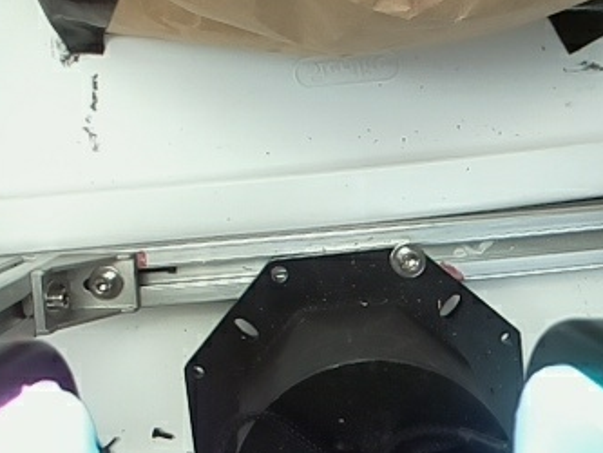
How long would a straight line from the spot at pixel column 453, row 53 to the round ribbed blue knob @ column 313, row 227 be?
round ribbed blue knob not visible
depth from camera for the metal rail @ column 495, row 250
29.2 cm
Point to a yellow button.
can't see any yellow button
